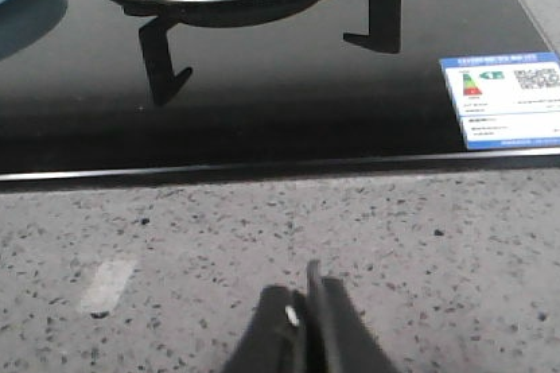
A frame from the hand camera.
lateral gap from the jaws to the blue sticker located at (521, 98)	3.1 in right
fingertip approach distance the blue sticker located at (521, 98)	5.4 in
